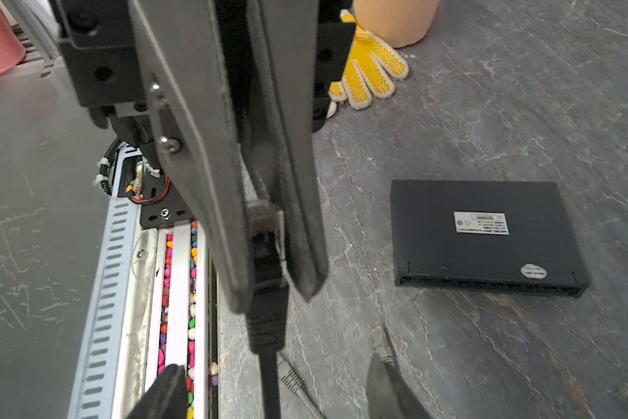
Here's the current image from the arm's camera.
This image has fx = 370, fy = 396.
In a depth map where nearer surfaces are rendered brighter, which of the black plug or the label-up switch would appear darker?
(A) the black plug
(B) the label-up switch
(B)
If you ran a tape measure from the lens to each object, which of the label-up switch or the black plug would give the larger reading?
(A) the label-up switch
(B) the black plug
(A)
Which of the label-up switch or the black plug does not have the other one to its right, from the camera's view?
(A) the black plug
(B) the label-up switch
(B)
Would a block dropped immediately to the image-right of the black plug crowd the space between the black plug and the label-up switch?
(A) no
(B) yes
(B)
